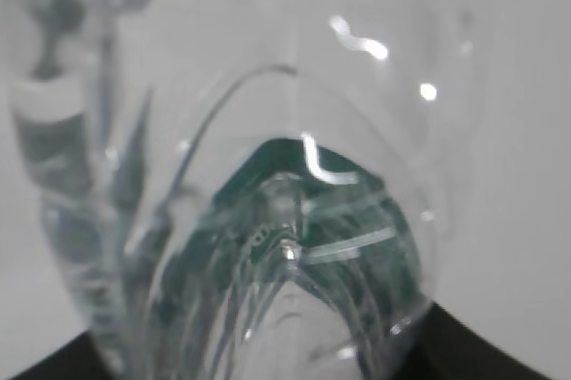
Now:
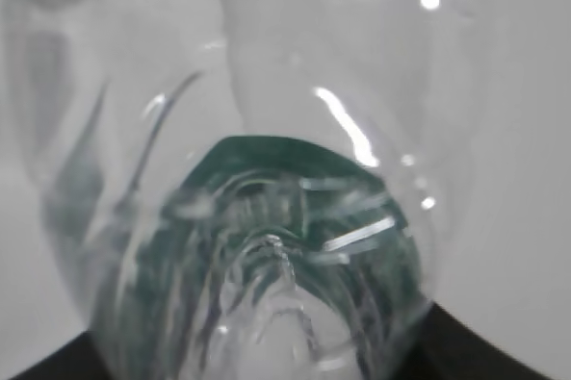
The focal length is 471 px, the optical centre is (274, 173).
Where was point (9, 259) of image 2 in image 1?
out of view
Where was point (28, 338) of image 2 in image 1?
out of view
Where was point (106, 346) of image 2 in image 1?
on the gripper
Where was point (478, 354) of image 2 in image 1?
on the gripper
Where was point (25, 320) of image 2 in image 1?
out of view
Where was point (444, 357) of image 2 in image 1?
on the gripper
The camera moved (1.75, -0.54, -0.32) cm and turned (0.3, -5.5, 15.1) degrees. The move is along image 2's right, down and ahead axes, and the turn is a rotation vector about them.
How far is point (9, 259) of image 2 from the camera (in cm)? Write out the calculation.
In image 1: out of view, so can't triangulate
Depth ~ 21.8 cm
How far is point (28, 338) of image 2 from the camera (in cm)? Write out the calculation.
In image 1: out of view, so can't triangulate
Depth ~ 22.3 cm
